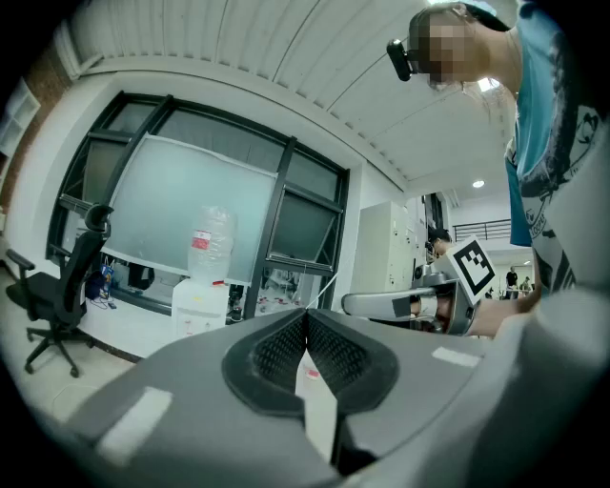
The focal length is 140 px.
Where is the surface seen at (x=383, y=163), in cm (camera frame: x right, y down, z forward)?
(119.9, -121.4, 192.0)

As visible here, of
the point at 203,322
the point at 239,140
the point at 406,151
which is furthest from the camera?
the point at 406,151

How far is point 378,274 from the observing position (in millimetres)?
1221

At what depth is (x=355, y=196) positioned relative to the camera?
1.737 metres

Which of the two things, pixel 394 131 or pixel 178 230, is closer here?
pixel 178 230

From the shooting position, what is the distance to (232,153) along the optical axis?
132.3cm

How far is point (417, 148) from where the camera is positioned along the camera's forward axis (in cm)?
151.1

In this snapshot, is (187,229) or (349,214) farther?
(349,214)

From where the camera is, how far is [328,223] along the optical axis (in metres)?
1.900

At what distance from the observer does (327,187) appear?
196.1 cm

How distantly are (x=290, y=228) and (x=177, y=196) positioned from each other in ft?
3.949

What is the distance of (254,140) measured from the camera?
1.442m

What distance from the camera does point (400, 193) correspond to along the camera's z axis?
2.280m

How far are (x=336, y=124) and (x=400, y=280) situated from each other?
6.323 ft

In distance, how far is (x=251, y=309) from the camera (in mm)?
1197

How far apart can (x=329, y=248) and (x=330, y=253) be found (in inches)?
3.11

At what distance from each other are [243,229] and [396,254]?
58.42 inches

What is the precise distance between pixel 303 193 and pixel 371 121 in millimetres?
1268

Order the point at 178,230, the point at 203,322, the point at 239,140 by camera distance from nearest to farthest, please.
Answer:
the point at 203,322 → the point at 178,230 → the point at 239,140

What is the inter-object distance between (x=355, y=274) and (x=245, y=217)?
1.272 m

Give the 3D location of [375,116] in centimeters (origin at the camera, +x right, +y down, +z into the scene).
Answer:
(81.6, -148.5, 129.3)

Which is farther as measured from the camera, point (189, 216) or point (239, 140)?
point (239, 140)

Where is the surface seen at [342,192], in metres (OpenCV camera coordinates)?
(0.516, -0.705, 1.954)
